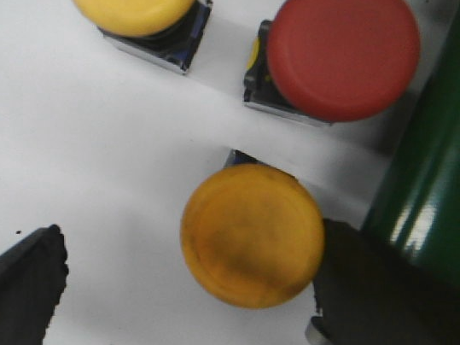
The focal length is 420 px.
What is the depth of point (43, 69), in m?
0.188
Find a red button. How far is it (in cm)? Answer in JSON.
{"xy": [343, 47], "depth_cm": 10.7}
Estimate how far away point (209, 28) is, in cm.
18.3
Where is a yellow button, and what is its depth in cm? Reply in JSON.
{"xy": [132, 3], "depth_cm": 11.0}
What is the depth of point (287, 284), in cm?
10.9
